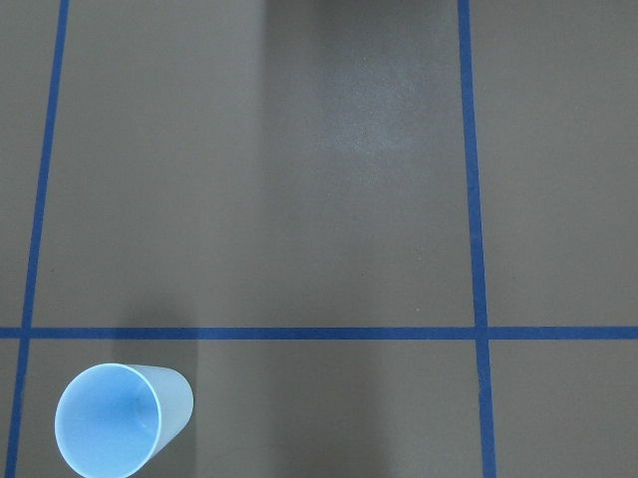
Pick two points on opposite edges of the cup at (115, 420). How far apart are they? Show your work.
Actual span ≈ 9.5 cm
Opposite edges: (55, 420), (187, 420)
Span in the image = 187 − 55 = 132 px
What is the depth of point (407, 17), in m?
0.422
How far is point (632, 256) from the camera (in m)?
0.367
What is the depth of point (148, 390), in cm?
39.5
